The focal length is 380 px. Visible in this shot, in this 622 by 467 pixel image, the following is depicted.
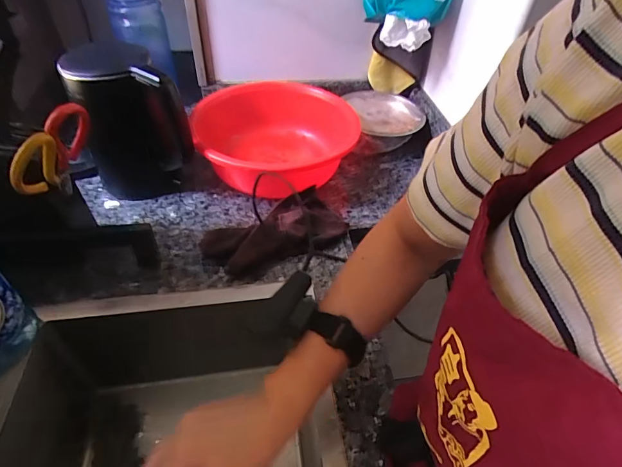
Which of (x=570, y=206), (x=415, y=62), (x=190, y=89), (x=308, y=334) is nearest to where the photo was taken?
(x=570, y=206)

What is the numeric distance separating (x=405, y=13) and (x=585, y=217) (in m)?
0.646

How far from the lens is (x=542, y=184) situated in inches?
7.67

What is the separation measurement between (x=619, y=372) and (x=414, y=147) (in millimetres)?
722

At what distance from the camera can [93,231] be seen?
514 millimetres

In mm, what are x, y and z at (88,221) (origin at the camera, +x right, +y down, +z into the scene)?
(-371, -20, 640)

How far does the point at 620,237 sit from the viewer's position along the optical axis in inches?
6.04

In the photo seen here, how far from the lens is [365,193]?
0.732 metres

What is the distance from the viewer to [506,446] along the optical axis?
18.1 centimetres

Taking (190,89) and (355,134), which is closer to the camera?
(355,134)

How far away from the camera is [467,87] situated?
2.603ft

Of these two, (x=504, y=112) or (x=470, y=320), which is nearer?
(x=470, y=320)

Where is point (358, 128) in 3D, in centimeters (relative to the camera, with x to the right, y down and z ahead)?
(10.3, -22.5, 82.3)

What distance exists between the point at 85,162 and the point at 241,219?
0.346m

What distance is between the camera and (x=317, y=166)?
62.2 cm

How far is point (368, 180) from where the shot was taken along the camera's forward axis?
762mm

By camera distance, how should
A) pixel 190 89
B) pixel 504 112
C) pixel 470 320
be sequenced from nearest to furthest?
1. pixel 470 320
2. pixel 504 112
3. pixel 190 89

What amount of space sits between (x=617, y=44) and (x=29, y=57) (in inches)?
39.59

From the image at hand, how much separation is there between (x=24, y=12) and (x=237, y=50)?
0.422 metres

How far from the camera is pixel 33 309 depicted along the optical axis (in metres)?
0.514

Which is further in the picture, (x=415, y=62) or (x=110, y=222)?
(x=415, y=62)

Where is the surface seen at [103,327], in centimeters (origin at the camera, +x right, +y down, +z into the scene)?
(-34.0, 15.3, 62.6)

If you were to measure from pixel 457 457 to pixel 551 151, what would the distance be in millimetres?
177
